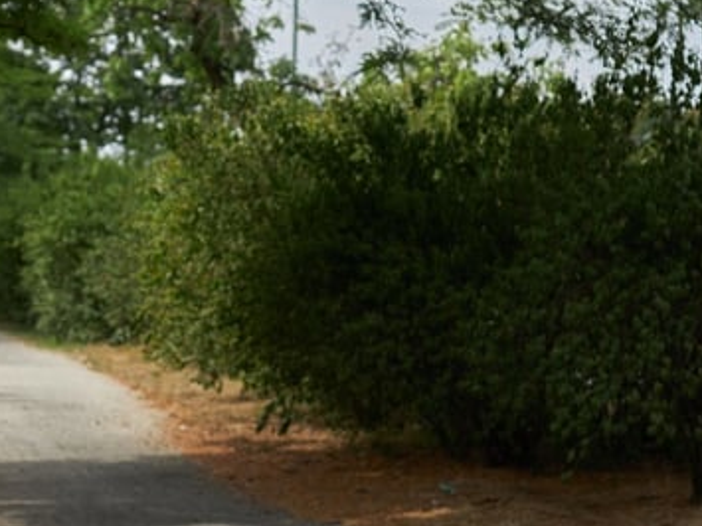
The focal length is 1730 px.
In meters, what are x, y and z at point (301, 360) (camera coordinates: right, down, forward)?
(-0.46, 0.90, 15.93)

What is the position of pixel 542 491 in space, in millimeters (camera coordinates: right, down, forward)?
(1558, 1856, 14189)

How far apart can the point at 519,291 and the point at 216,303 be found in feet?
16.3

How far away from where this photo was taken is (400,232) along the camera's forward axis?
48.8ft

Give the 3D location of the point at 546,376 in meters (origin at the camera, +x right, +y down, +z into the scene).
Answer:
(1.36, 0.79, 12.11)

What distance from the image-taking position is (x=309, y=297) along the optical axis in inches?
607

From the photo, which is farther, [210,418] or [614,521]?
[210,418]

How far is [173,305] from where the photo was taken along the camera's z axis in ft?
61.9

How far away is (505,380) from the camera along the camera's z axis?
12.9 m

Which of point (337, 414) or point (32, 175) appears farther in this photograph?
point (32, 175)

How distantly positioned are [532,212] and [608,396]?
2204 mm

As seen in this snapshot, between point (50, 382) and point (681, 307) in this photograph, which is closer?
point (681, 307)

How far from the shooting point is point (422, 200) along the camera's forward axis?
47.9ft

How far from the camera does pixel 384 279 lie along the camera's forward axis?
47.7 feet

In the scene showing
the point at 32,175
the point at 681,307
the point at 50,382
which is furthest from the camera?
the point at 32,175

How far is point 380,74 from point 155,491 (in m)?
4.10

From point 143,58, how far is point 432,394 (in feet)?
68.3

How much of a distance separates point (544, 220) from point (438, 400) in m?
2.72

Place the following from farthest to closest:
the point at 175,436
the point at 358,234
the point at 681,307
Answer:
the point at 175,436, the point at 358,234, the point at 681,307

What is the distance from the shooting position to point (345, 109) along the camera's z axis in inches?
672

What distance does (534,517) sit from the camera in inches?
510

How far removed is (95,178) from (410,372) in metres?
21.8

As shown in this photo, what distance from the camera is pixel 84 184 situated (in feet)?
117
